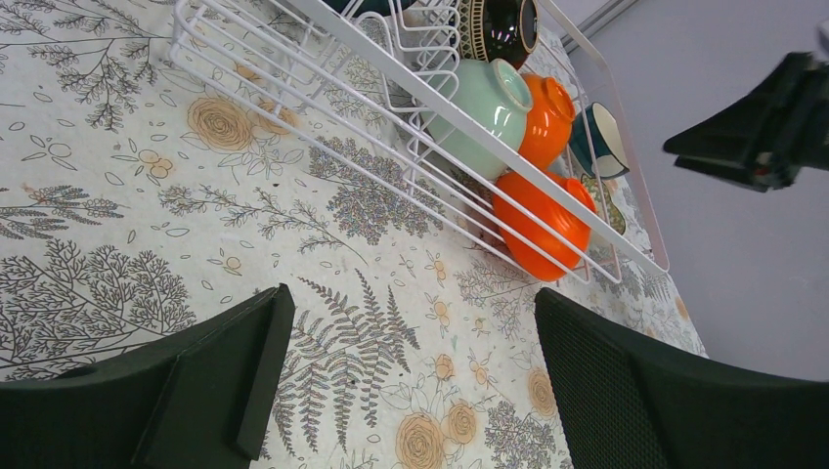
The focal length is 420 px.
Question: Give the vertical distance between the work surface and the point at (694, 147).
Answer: 6.4in

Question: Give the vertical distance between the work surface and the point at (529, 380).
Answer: 0.0in

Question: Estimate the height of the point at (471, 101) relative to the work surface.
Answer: 2.6in

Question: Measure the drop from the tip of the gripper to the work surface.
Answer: 4.6in

